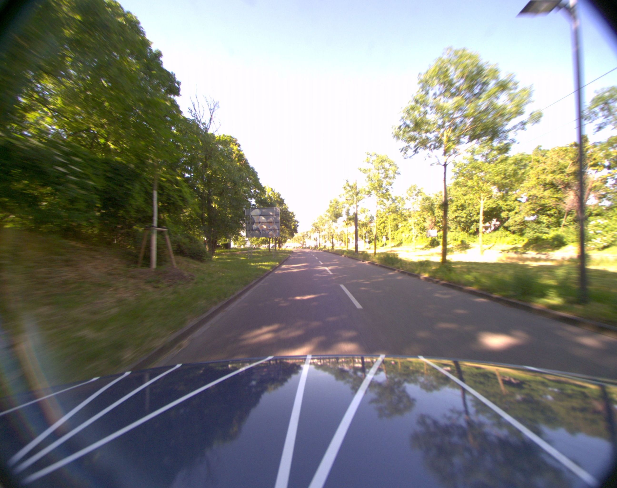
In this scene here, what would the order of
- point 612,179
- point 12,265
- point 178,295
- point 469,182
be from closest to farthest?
point 12,265 < point 178,295 < point 469,182 < point 612,179

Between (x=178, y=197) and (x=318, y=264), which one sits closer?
(x=178, y=197)

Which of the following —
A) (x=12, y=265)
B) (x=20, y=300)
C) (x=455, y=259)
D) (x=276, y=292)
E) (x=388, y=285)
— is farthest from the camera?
(x=455, y=259)

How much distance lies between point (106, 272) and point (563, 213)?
3813cm

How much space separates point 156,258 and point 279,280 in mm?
4951

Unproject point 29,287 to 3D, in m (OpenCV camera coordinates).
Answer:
(-4.78, 0.70, 3.69)

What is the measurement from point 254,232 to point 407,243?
4370 cm

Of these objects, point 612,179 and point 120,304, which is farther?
point 612,179

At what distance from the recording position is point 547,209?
26.7m

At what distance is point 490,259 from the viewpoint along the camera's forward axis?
15.8 m

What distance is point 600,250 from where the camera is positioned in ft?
59.4

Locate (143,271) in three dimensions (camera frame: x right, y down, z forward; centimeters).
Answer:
(-525, 79, 685)

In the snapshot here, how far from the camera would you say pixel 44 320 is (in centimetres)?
334

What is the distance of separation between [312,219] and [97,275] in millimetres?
59938

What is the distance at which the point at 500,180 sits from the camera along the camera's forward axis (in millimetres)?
16157

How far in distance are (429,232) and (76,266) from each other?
47.4 meters

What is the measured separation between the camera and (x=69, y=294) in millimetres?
4038

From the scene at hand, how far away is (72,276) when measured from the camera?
4555 mm

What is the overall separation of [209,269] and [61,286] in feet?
18.8

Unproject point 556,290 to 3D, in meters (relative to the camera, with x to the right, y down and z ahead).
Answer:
(6.01, 1.06, 5.27)

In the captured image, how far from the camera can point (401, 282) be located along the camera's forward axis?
879cm

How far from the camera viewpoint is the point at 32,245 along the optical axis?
17.2 feet

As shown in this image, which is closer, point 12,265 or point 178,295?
point 12,265
